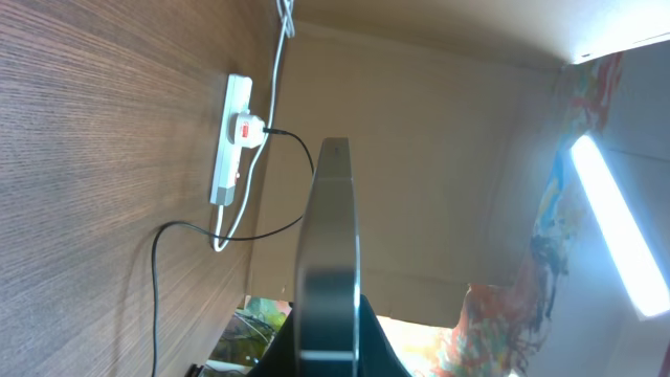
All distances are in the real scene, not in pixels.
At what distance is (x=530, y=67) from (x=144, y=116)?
0.942 metres

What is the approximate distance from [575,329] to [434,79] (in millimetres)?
2793

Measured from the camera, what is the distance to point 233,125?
498 millimetres

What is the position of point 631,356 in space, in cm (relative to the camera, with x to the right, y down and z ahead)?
(216.6, 122.1, 246.1)

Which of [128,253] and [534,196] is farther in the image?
[534,196]

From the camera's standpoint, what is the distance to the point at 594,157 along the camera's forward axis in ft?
7.041

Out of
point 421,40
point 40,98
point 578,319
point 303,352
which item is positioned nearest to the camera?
point 303,352

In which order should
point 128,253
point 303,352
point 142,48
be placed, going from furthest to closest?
point 128,253 → point 142,48 → point 303,352

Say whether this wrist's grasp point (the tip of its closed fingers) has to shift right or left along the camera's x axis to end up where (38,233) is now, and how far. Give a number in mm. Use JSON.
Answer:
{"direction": "left", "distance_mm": 189}

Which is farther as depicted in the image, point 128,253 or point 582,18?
point 582,18

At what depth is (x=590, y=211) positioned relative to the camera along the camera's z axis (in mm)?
2527

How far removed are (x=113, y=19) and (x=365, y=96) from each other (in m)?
0.691

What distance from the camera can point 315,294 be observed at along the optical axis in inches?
2.46

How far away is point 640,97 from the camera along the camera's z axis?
2423 millimetres

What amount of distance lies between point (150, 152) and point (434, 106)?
745mm

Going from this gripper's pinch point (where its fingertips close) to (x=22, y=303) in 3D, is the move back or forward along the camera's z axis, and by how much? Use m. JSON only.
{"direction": "forward", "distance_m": 0.118}

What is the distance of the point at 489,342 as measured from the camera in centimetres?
268.4

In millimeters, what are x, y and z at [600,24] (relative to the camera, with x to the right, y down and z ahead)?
(517, -322, 655)

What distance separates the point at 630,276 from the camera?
70.15 inches

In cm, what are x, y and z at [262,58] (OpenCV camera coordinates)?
(-14.7, -26.3, 67.6)

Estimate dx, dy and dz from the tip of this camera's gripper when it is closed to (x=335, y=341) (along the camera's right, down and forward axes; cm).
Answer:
(0.1, -0.6, -3.3)

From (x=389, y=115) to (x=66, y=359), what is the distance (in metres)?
0.794

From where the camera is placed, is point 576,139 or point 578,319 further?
point 578,319

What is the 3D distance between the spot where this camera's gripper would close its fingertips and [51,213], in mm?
226

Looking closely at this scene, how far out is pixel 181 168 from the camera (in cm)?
40.6

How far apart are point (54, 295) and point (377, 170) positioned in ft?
2.491

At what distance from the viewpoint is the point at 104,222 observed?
27.8 cm
